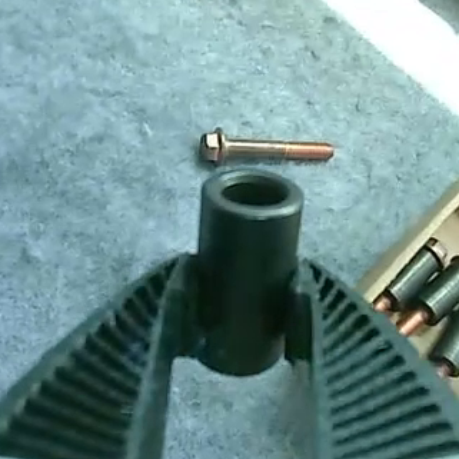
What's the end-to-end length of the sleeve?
4.1 cm

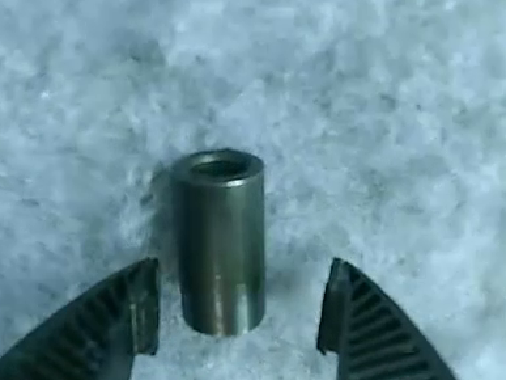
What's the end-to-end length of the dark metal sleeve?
3.9 cm

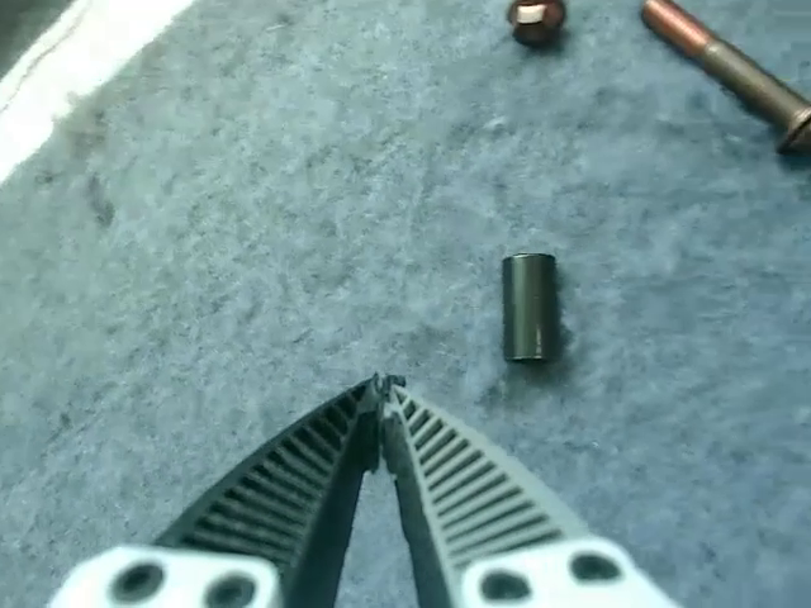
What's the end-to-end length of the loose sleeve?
3.4 cm

